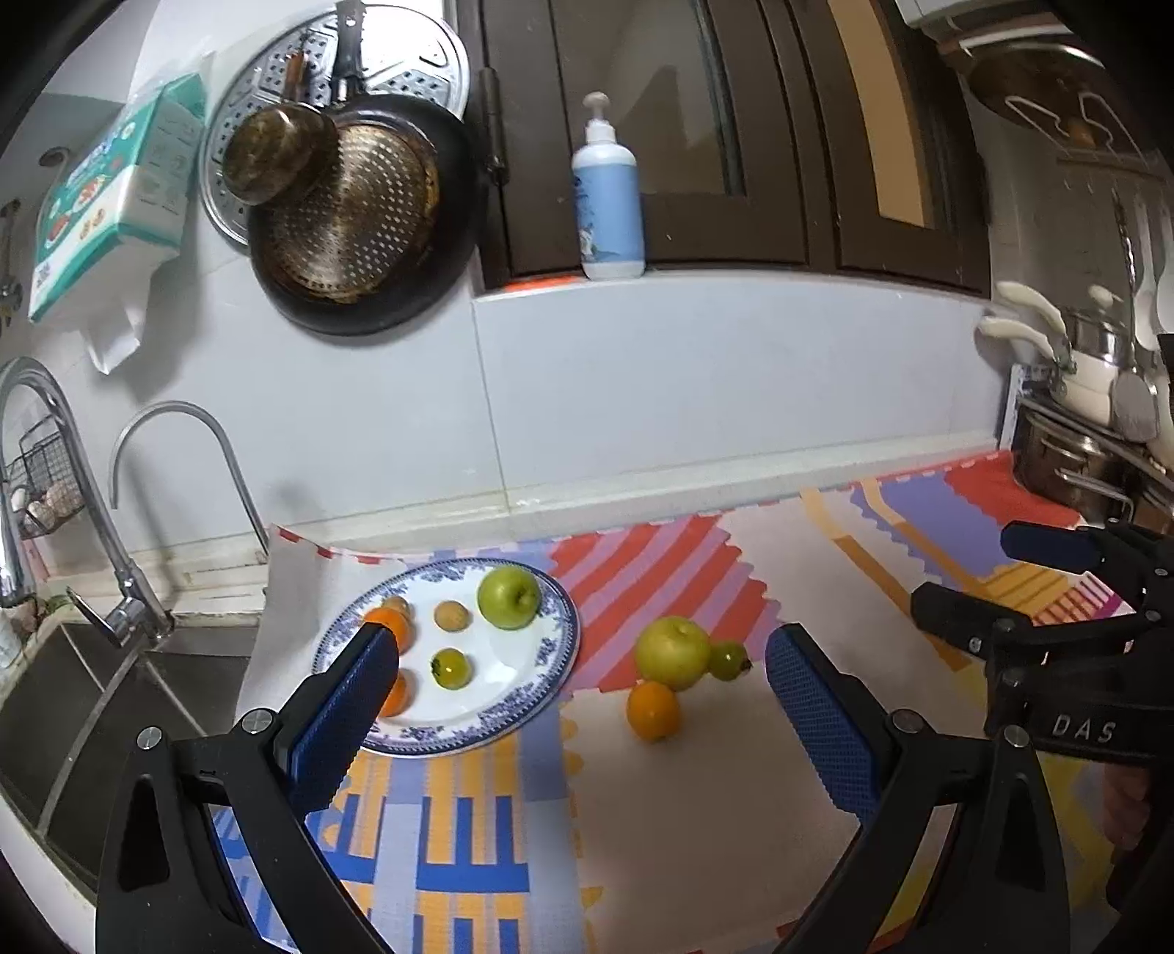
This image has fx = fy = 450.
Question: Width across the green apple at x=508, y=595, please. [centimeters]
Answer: Approximately 5.1 cm

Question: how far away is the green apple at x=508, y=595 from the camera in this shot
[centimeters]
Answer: Approximately 33.1 cm

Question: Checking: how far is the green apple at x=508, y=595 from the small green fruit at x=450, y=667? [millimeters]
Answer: Approximately 71 mm

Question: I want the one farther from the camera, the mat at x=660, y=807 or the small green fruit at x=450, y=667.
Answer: The small green fruit

